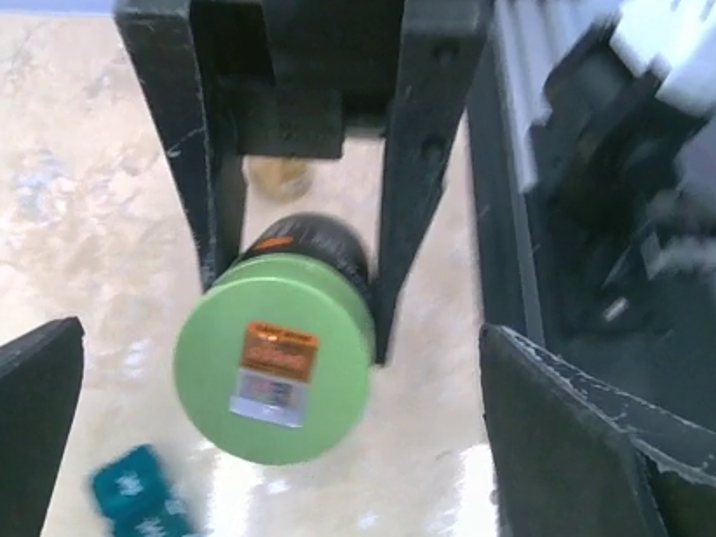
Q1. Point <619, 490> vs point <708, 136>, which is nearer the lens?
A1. point <619, 490>

